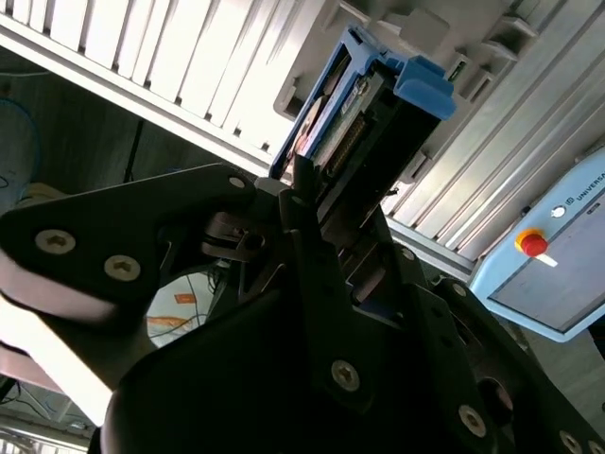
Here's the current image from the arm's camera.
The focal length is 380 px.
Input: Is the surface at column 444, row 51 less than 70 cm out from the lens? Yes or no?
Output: Yes
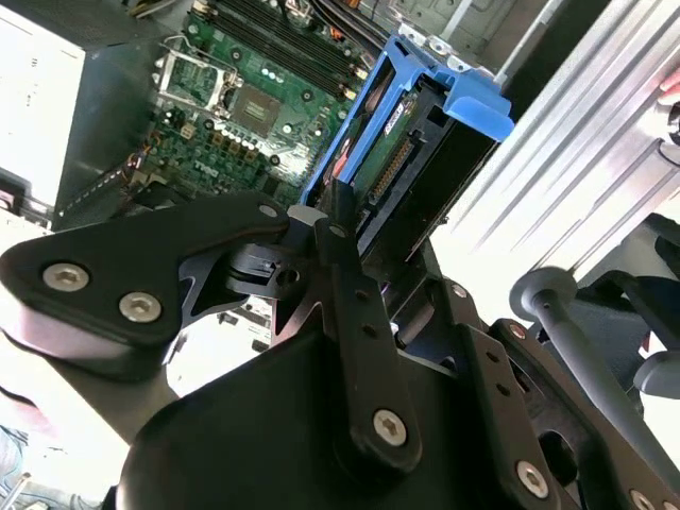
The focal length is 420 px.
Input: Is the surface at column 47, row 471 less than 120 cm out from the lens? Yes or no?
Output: No
